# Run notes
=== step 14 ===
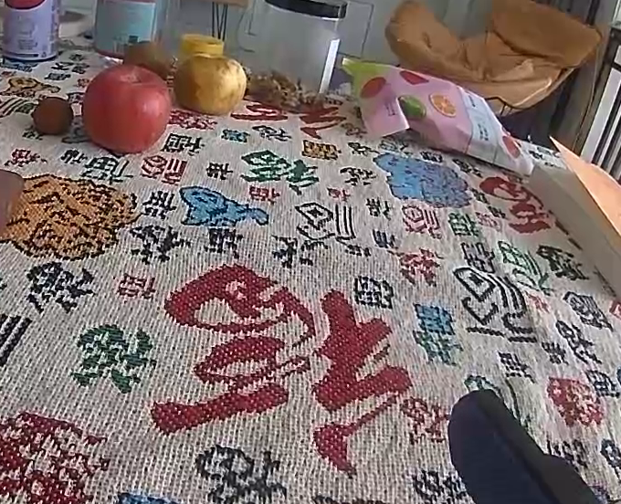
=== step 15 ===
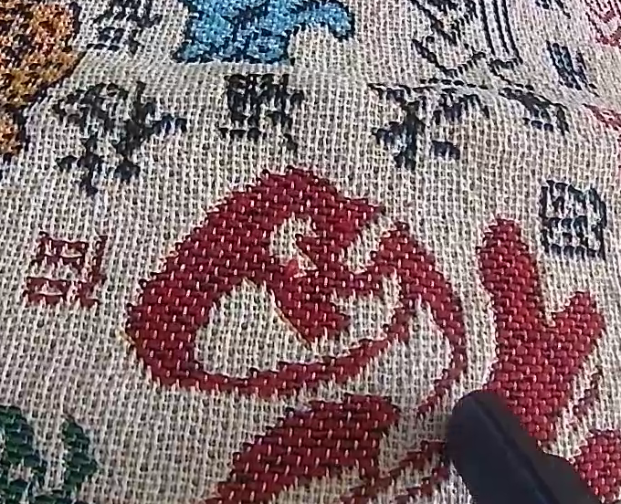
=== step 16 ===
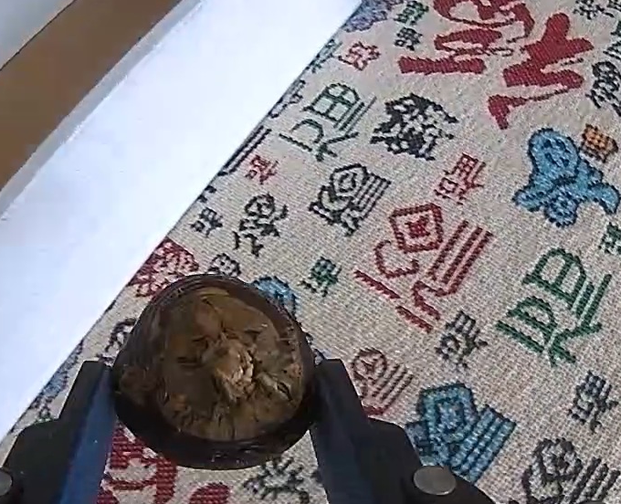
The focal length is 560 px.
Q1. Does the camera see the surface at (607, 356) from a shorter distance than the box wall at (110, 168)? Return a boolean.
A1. true

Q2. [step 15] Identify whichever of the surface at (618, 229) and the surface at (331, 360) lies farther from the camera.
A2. the surface at (618, 229)

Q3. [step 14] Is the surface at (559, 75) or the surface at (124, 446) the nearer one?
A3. The surface at (124, 446) sits closer.

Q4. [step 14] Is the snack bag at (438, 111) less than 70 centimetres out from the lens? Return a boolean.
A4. true

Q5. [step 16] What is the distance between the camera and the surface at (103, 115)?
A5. Looks like 22.8 centimetres.

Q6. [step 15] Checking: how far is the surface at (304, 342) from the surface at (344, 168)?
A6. Close to 4.4 centimetres.

